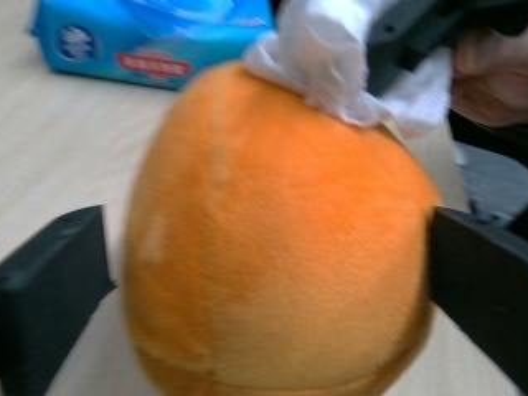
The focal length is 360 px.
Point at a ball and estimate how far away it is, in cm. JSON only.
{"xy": [271, 248], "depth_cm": 8.0}
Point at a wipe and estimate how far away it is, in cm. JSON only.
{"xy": [332, 56], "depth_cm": 8.6}
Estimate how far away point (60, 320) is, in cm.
7.1
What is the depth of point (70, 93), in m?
0.292
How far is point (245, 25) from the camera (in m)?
0.298
